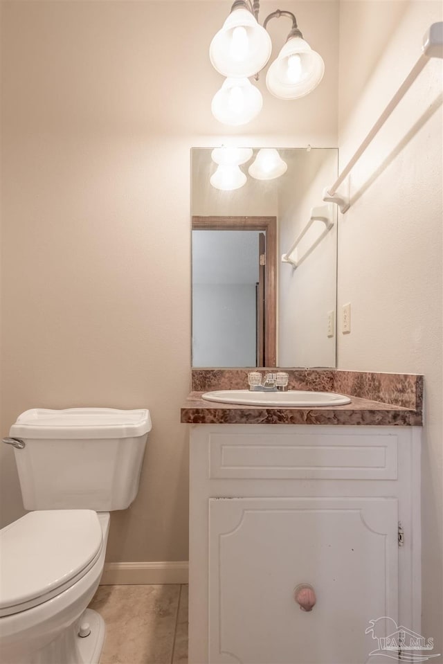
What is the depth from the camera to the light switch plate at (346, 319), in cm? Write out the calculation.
Edge pixels: (346, 304), (345, 334)
True span parallel to the image plane ≈ 11.9 cm
Span in the image = √((346 − 345)² + (334 − 304)²) = 30 px
Focal length ≈ 350 px
Depth = focal length × true span / span in the image = 350 × 11.9 / 30 = 138.8 cm
